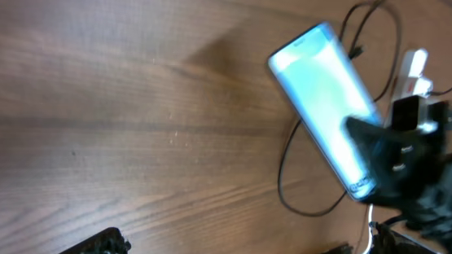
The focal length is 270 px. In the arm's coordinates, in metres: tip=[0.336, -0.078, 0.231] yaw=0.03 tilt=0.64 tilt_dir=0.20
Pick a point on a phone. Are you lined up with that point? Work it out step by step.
Phone: pixel (326, 106)
Going straight down, the gripper lands at: (117, 113)
Gap right in the image ≈ 0.150 m
Gap up in the image ≈ 0.017 m
Image right, in the arm's axes = (cos(yaw), sin(yaw)) = (cos(0.03), sin(0.03)) = (1.000, 0.030)
Image up, in the arm's axes = (-sin(yaw), cos(yaw)) = (-0.030, 1.000)
Move = gap right × image right + gap up × image up = 0.150 × (1.000, 0.030) + 0.017 × (-0.030, 1.000) = (0.149, 0.022) m
Target = tip + move = (0.336, -0.078) + (0.149, 0.022) = (0.485, -0.056) m
Length of the move = √(0.149² + 0.022²) = 0.151 m
Lined up (within 0.02 m)? 0.151 ≥ 0.02, so no
